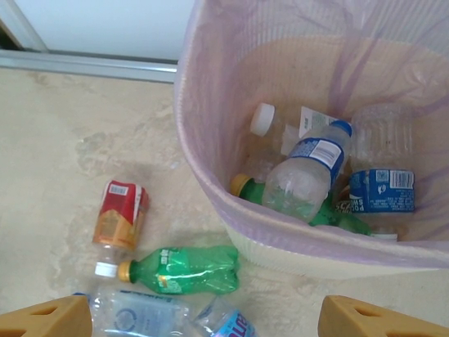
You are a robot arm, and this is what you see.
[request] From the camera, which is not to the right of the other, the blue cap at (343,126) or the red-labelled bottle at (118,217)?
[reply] the red-labelled bottle
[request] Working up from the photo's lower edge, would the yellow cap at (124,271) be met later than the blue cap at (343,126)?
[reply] no
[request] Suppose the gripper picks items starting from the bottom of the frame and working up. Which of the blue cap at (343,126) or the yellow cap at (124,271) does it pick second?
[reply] the blue cap
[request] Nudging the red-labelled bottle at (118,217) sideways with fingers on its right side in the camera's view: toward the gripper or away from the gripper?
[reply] away from the gripper
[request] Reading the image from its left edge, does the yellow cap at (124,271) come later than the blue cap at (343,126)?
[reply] no
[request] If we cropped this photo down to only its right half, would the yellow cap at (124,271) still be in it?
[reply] no
